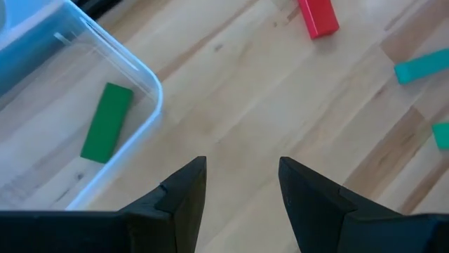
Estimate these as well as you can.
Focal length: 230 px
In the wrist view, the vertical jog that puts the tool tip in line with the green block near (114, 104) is 0.2 cm up.
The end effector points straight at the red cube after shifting 9.9 cm right and 8.2 cm up.
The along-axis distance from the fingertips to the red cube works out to 19.0 cm.
